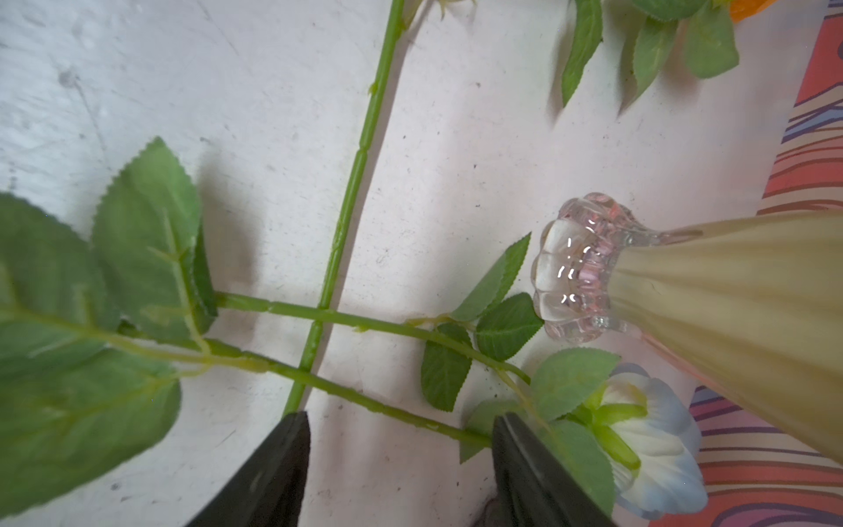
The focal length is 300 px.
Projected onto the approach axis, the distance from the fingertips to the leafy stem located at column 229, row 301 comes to 3.1 centimetres.
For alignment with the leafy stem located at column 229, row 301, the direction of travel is left.
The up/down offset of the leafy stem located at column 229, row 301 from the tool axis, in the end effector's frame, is 2.6 centimetres up.
